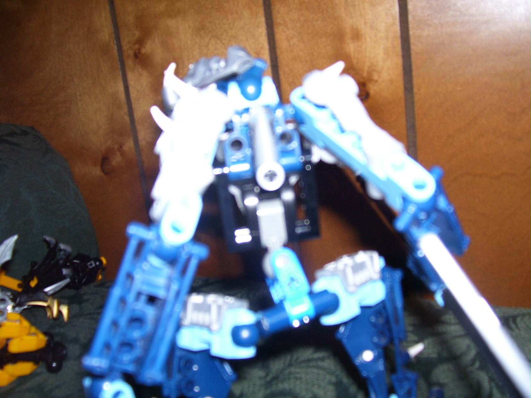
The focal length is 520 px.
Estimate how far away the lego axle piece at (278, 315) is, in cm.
17.7
